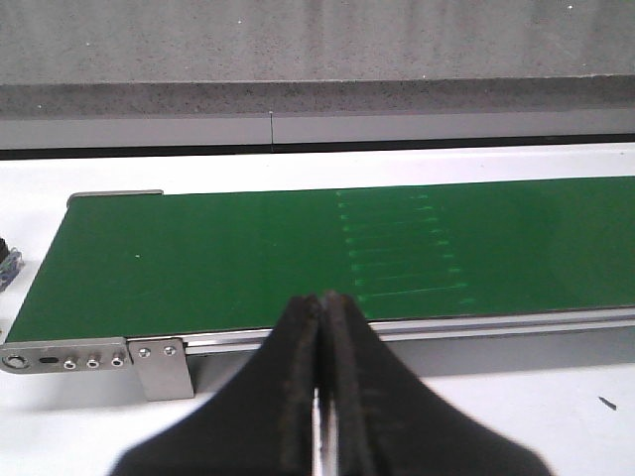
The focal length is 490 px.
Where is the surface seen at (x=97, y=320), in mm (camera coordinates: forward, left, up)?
(321, 145, -69)

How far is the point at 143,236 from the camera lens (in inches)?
15.13

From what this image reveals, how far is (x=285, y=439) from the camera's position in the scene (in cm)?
6.1

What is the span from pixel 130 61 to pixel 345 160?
275 millimetres

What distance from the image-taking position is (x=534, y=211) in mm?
418

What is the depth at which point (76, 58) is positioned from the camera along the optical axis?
572 mm

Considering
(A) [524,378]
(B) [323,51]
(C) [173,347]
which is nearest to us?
(C) [173,347]

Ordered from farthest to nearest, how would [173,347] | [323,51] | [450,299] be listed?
[323,51] → [450,299] → [173,347]

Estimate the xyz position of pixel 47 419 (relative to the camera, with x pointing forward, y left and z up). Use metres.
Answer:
(0.339, 0.188, -0.141)

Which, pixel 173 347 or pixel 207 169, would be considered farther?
pixel 207 169

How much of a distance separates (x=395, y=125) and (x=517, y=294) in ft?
0.991

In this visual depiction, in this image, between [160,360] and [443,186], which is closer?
[160,360]

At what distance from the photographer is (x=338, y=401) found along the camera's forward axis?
3.08 inches

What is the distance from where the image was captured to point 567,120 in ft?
1.958

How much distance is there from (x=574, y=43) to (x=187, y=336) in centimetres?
62.2

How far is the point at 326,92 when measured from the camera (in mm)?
554

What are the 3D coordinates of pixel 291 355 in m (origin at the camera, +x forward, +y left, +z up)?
(0.087, 0.005, -0.025)

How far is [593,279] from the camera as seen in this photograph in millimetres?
360

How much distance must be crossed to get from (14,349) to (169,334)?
9.3 cm

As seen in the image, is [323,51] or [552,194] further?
[323,51]

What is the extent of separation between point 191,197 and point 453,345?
0.252 meters

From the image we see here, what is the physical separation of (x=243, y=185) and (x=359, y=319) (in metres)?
0.464

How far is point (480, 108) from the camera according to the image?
580mm
